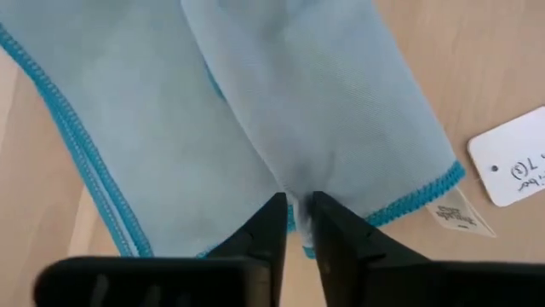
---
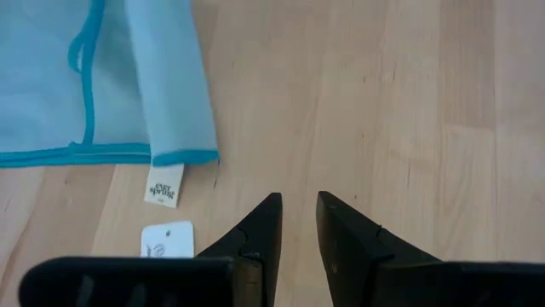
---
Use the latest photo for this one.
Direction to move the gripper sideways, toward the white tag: left.
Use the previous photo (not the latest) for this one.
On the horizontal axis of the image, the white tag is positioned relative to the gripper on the right.
